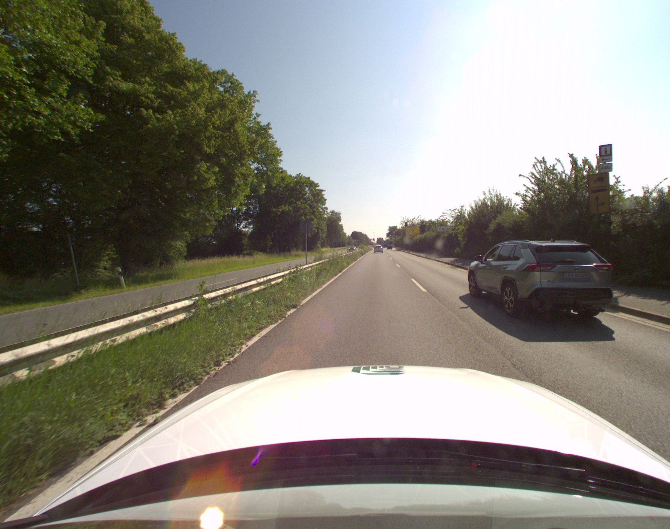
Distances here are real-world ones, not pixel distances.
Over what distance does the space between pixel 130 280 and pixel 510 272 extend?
65.7 ft

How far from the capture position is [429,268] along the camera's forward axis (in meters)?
21.0

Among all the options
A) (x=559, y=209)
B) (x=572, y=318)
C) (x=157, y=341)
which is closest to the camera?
(x=157, y=341)

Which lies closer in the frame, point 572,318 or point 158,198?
point 572,318

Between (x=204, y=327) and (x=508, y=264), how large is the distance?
20.1 ft

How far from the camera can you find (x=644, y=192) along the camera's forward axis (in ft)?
27.8

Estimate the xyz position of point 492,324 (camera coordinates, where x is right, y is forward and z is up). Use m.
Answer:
(3.06, 5.90, -1.16)

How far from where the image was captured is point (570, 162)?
38.5 ft

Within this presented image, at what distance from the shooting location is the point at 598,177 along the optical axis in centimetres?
1038

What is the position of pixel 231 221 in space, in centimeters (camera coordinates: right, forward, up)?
(-1669, 5480, 707)

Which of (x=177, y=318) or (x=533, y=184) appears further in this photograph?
(x=533, y=184)

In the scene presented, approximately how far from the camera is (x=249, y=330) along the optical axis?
587 cm

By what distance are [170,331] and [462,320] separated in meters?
5.05

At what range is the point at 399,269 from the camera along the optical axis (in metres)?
20.0

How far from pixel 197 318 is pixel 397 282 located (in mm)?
9149

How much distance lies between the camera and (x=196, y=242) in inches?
2092

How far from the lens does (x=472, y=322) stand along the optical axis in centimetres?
610

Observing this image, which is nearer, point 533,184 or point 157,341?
point 157,341

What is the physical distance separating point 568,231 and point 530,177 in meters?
3.76

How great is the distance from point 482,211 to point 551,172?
37.5ft

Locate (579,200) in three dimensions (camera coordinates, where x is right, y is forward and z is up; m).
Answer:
(10.36, 12.18, 2.63)

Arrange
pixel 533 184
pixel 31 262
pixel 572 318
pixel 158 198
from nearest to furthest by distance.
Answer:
pixel 572 318 → pixel 533 184 → pixel 158 198 → pixel 31 262

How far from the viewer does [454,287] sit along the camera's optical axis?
11.4 m
